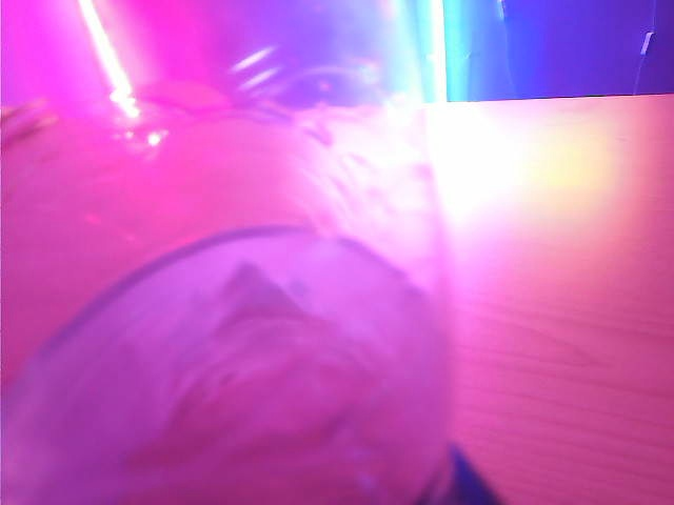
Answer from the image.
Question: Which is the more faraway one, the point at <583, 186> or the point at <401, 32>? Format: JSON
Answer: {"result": "point at <401, 32>"}

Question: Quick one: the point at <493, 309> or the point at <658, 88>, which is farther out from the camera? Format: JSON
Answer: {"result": "point at <658, 88>"}

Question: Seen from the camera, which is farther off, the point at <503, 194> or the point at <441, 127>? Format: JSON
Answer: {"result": "point at <441, 127>"}

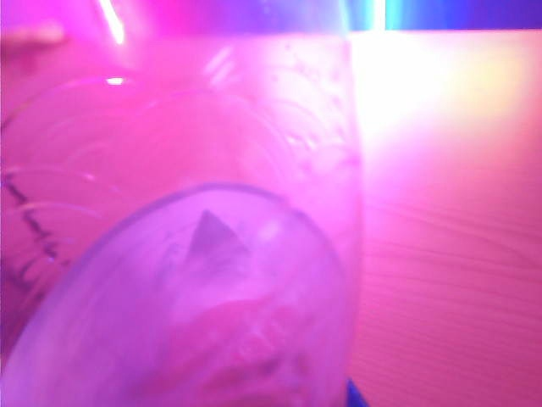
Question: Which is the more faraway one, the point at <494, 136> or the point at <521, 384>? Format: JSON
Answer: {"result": "point at <494, 136>"}

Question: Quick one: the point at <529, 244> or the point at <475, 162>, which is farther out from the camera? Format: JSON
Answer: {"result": "point at <475, 162>"}

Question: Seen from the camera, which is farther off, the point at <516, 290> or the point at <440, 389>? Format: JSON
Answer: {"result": "point at <516, 290>"}

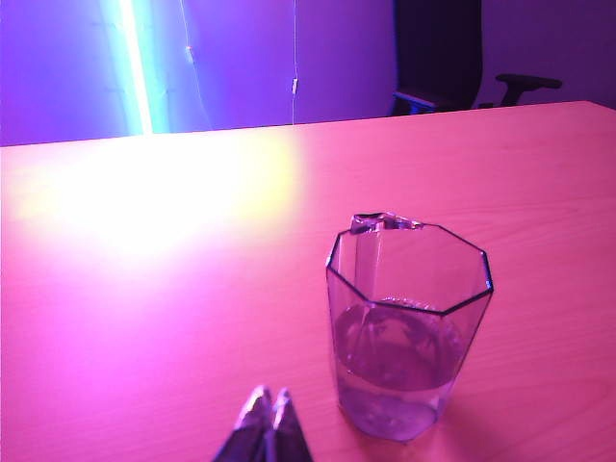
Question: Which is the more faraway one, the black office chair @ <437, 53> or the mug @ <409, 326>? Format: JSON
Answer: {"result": "black office chair"}

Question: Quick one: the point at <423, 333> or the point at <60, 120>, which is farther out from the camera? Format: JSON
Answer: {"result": "point at <60, 120>"}

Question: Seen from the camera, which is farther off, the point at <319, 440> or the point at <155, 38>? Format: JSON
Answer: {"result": "point at <155, 38>"}

